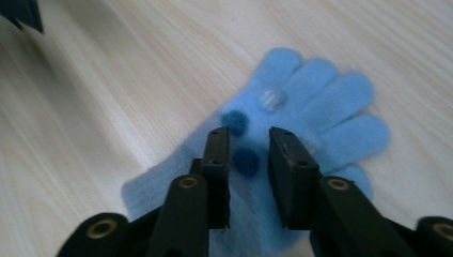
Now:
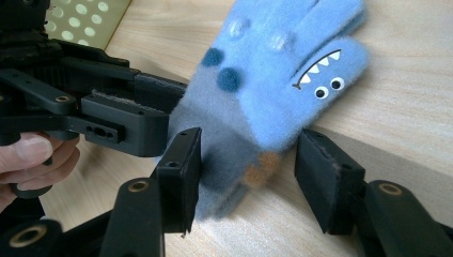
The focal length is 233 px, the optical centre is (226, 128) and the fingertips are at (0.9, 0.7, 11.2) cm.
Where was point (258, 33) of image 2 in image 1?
[290, 117]
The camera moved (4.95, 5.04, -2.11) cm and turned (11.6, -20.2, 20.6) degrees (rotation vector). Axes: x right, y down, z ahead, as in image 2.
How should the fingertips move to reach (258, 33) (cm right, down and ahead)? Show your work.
In image 1: (290, 117)
Lens distortion: small
Corrected for the turn = (290, 117) rotated by (-11.6, 20.2, -20.6) degrees = (390, 124)
Disparity in x = 390 - 258 = 132 px
Pixels from centre = 390 - 226 = 164 px
Depth = (focal length × move right - pixels from centre × move ahead) / disparity = (233 × 4.95 - 164 × (-2.11)) / 132 = (1153.35 - (-346.04)) / 132 = 1499.39 / 132 = 11.4 cm
Right of the camera = (x - centre x) × depth / focal length = (258 - 226) × 11.4 / 233 = 1.6 cm
Down from the camera = (y - centre y) × depth / focal length = (33 - 128) × 11.4 / 233 = -4.6 cm
From the fingertips = (right, down, depth) - fingertips = (1.6, -4.6, 11.4) - (0.9, 0.7, 11.2) = (0.7, -5.3, 0.2) cm
Is that point where the fingertips would close? no
